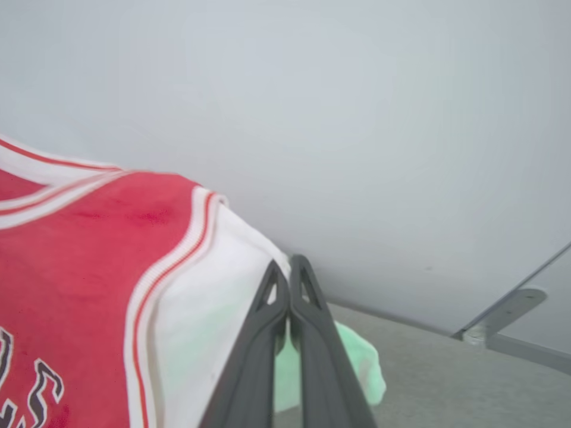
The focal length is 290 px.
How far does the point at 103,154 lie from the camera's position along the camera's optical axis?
1.159 ft

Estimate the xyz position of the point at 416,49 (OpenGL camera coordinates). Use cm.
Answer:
(9.4, 11.8, -20.8)

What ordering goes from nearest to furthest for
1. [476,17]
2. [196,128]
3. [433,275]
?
[476,17]
[196,128]
[433,275]

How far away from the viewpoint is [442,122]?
239mm

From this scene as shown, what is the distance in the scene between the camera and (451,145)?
0.251m

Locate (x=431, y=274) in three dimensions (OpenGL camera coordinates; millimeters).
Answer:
(181, -76, -367)

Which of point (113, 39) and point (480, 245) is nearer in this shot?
point (113, 39)

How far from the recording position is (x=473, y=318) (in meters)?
0.407

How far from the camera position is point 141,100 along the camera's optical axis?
0.945 feet

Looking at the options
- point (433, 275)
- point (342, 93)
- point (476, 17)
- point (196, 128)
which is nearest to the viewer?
point (476, 17)

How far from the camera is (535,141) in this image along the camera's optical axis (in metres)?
0.232

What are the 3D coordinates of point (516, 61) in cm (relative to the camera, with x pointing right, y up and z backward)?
(16.0, 10.6, -19.9)

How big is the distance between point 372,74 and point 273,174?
5.38 inches

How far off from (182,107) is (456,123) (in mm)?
245

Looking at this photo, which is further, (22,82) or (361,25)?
(22,82)

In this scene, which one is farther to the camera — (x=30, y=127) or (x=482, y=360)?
(x=30, y=127)

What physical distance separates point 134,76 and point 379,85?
0.223m

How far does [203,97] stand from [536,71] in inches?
10.31

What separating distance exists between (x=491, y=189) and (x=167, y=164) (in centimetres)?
33.7

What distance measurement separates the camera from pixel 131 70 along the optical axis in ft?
0.877

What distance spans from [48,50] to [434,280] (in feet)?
1.623

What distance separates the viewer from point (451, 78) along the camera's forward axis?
216 mm

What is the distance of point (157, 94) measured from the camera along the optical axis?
0.279 m
